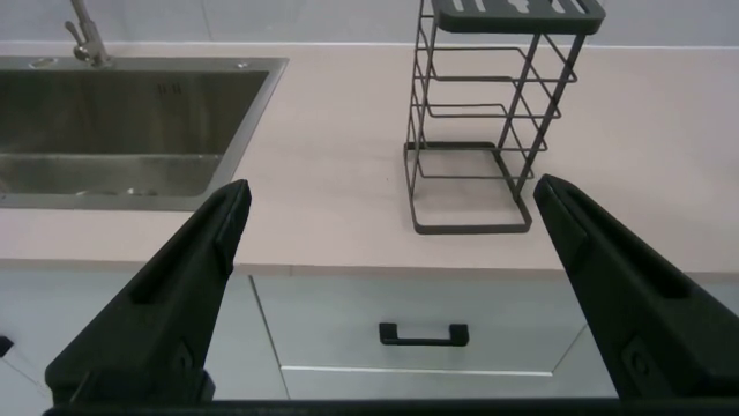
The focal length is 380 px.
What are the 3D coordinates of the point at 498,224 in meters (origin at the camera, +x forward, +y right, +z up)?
(0.366, 0.129, -0.010)

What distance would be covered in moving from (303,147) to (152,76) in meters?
0.41

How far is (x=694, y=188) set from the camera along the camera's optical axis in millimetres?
418

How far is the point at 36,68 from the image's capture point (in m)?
0.69

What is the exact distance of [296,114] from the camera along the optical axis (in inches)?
21.44

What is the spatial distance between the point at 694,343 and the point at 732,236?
1.391 ft

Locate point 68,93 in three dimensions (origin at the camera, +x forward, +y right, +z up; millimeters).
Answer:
(711, -562, 231)

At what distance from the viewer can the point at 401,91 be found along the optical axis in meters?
0.60

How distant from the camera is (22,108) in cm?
73.2

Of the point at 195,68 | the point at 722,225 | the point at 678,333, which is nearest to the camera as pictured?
the point at 678,333

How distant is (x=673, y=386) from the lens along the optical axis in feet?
0.23

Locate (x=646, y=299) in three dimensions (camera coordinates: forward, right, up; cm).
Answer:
(7.8, 5.9, -1.8)

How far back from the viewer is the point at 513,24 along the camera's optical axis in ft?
0.84

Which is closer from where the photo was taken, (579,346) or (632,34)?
(579,346)

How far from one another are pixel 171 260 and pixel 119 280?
1.201ft

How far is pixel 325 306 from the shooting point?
40.5 centimetres

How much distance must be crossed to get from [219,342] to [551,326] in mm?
399

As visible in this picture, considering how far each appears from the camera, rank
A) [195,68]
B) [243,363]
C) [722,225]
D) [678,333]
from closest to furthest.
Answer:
[678,333] → [722,225] → [243,363] → [195,68]

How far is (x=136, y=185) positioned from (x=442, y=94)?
582 millimetres

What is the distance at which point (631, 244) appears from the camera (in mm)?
91

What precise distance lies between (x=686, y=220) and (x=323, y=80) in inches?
20.73

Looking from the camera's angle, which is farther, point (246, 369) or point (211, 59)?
point (211, 59)

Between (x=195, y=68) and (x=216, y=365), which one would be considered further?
(x=195, y=68)
